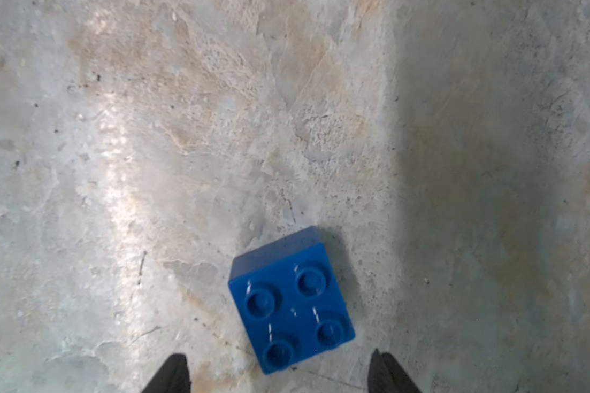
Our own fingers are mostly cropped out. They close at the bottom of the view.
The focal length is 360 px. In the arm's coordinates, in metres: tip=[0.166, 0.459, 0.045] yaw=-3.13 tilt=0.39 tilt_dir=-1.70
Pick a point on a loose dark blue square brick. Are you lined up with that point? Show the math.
Loose dark blue square brick: pixel (290, 301)
Where the gripper would land: (267, 340)
Offset right in the image ≈ 0.007 m
Offset up in the image ≈ 0.011 m
Image right, in the arm's axes = (cos(yaw), sin(yaw)) = (cos(-3.13), sin(-3.13)) = (-1.000, -0.012)
Image up, in the arm's axes = (-sin(yaw), cos(yaw)) = (0.012, -1.000)
Move = offset right × image right + offset up × image up = 0.007 × (-1.000, -0.012) + 0.011 × (0.012, -1.000) = (-0.007, -0.011) m
Target = tip + move = (0.166, 0.459) + (-0.007, -0.011) = (0.159, 0.448) m
Distance to move = √((-0.007)² + (-0.011)²) = 0.013 m
Lined up (within 0.02 m)? 0.013 < 0.02, so yes
